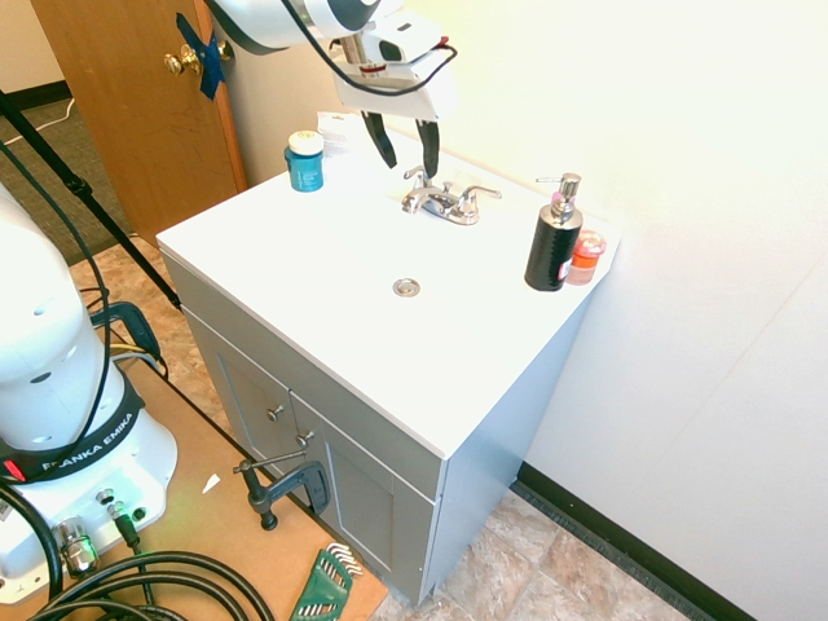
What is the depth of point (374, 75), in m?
0.67
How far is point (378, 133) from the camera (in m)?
0.75
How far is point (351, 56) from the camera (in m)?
0.63
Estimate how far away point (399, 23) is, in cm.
59.7
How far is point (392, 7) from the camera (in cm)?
59.7
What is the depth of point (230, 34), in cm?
56.2
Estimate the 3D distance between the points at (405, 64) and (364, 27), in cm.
6.3
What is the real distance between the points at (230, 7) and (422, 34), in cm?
20.8
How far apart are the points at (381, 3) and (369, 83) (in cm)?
10.8
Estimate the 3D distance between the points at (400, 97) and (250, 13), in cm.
19.9
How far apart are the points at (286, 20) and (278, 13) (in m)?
0.009
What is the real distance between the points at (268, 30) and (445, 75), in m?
0.21
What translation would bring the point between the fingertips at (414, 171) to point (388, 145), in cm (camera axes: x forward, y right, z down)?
0.1, -3.9, -3.9
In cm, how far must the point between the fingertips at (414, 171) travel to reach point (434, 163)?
5.6
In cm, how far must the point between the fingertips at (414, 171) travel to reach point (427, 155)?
6.2
